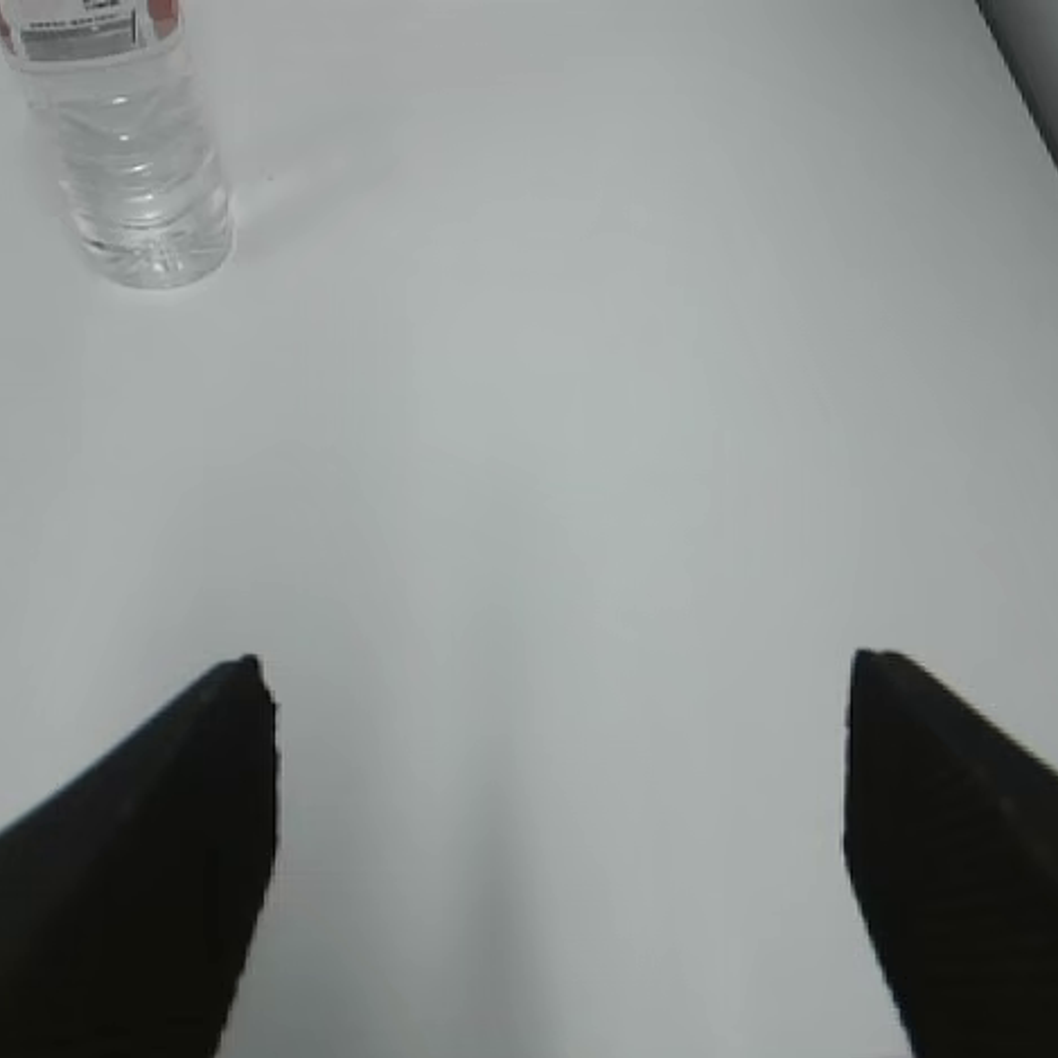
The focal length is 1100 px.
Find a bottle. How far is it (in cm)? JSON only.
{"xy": [104, 73], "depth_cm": 38.3}
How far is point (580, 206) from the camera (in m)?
0.510
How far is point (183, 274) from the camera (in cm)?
46.5
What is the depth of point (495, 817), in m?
0.346
